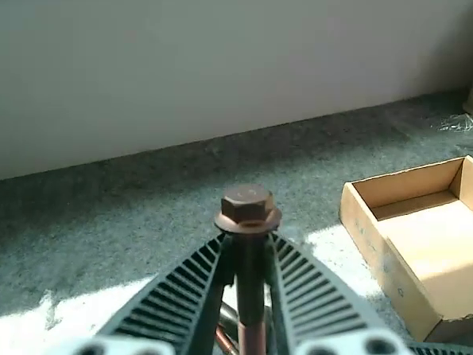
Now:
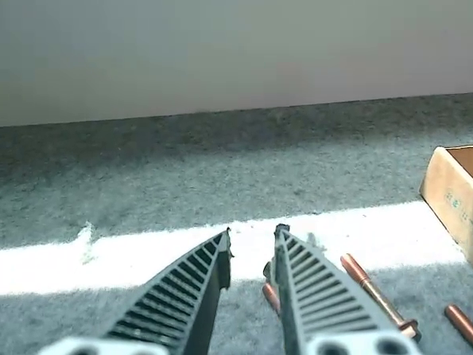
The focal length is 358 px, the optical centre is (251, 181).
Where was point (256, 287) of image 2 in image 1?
hidden
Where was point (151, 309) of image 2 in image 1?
on the gripper
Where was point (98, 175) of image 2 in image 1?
[51, 234]
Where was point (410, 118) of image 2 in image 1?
[332, 139]
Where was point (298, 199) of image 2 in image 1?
hidden
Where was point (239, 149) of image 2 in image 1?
[182, 189]
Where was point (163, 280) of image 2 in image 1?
on the gripper
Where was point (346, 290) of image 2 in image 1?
on the gripper
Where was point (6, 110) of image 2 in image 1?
out of view
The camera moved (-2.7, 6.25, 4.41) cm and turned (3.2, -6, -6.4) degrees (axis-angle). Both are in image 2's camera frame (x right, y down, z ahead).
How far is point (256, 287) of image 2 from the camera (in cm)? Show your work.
Same point in image 1: hidden, so can't triangulate
Depth by eye: about 25.4 cm
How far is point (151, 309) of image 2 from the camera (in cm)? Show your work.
Same point in image 1: it moves with the camera, so can't triangulate
Depth by eye: about 9.1 cm
